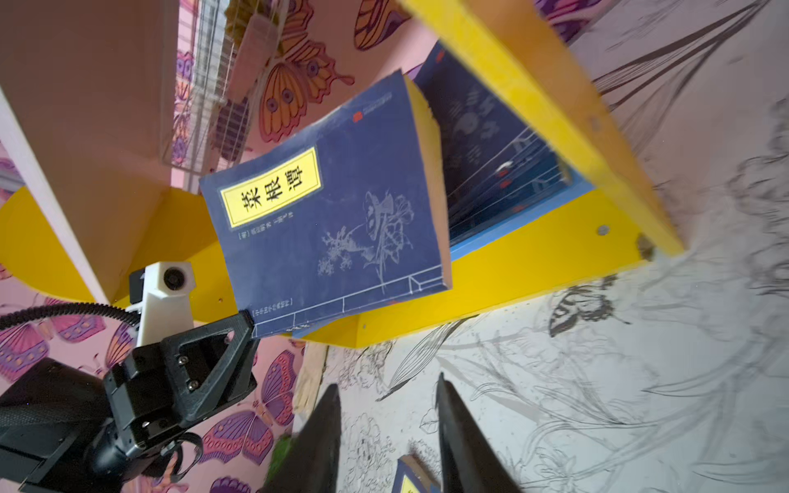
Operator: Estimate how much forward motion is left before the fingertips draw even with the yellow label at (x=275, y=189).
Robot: 14.6 cm or so.
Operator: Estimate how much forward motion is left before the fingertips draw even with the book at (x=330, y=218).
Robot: 11.7 cm or so.
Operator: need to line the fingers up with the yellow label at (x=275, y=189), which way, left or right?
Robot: Left, that's it.
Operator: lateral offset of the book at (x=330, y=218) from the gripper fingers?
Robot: For the book at (x=330, y=218): 3.7 cm to the left.
